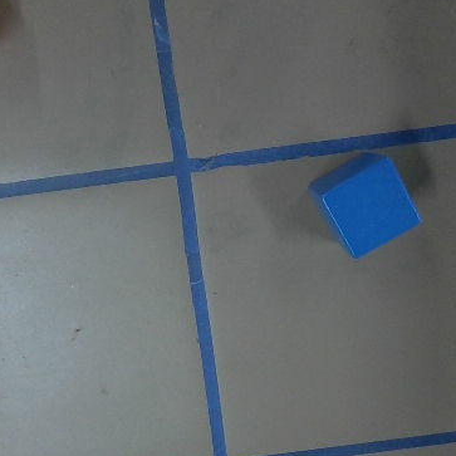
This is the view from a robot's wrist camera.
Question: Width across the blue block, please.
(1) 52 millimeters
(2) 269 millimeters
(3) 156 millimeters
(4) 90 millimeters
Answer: (1) 52 millimeters

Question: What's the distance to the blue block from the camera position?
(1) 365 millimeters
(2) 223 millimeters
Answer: (1) 365 millimeters

